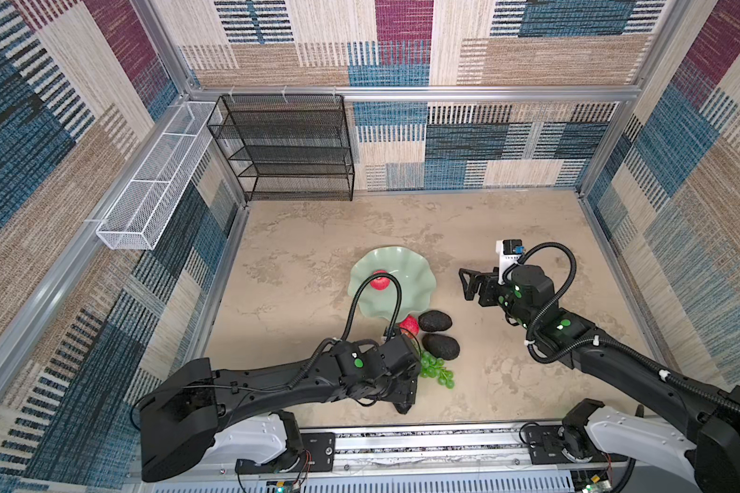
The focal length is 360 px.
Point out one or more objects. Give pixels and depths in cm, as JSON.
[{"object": "white wire mesh basket", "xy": [138, 218], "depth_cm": 71.6}, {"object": "black wire mesh shelf rack", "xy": [285, 147], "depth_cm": 112.7}]
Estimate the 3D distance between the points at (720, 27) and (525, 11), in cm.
38.8
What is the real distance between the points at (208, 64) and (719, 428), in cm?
118.4
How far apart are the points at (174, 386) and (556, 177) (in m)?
1.205
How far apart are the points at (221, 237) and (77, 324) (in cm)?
52.7
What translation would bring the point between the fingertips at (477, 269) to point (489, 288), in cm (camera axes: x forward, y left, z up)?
-10.4, -0.3, -2.5
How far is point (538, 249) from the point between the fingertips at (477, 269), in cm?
17.3
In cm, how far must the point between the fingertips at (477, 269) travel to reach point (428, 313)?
17.8
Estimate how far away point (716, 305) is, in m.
0.756
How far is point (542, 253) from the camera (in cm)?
69.8
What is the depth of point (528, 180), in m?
1.250
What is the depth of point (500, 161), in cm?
119.8
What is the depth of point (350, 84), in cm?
96.8
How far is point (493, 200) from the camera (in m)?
1.214
